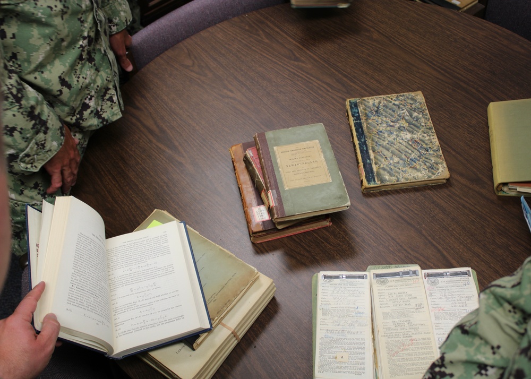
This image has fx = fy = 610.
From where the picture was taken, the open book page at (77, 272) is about 987 mm away.
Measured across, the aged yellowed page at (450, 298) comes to 90 mm.
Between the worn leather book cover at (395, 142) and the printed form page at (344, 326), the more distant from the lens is the worn leather book cover.
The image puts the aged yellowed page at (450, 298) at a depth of 1034 mm.
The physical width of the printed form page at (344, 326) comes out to 90 mm.
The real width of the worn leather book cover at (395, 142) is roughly 176 mm.
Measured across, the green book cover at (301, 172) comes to 175 mm.
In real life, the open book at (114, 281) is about 336 mm long.
